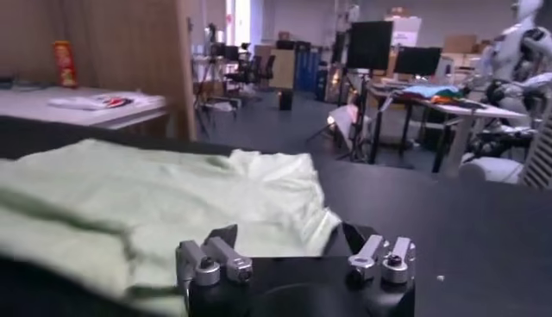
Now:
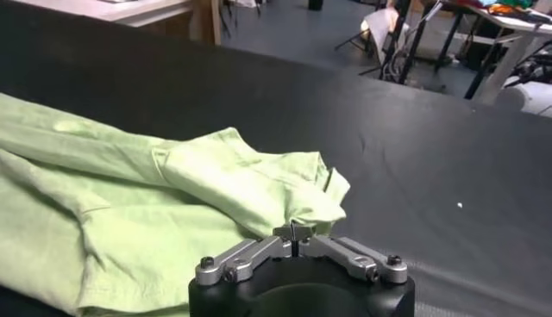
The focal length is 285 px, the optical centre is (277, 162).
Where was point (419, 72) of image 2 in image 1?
[386, 156]
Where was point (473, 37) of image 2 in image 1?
[426, 124]
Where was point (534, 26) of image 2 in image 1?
[470, 110]
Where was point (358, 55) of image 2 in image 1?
[328, 145]
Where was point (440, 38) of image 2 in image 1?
[398, 126]
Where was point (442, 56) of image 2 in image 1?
[404, 141]
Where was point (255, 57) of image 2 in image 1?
[225, 147]
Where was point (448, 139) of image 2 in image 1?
[418, 208]
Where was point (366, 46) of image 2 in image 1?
[334, 136]
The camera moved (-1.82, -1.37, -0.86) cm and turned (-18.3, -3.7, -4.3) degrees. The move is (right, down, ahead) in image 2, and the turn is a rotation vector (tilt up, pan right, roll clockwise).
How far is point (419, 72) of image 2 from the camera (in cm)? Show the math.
Match in image 1: (386, 156)
Lens distortion: small
With the camera's turn undone = (386, 156) rotated by (18.3, 3.7, 4.3) degrees = (418, 70)
Shift in y = 70 − 72 = -2 px, too small to triangulate
Depth ≈ 285.4 cm
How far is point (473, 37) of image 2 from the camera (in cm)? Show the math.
Match in image 1: (426, 124)
Lens distortion: small
With the camera's turn undone = (426, 124) rotated by (18.3, 3.7, 4.3) degrees = (473, 34)
Shift in y = 34 − 37 = -3 px, too small to triangulate
Depth ≈ 312.7 cm
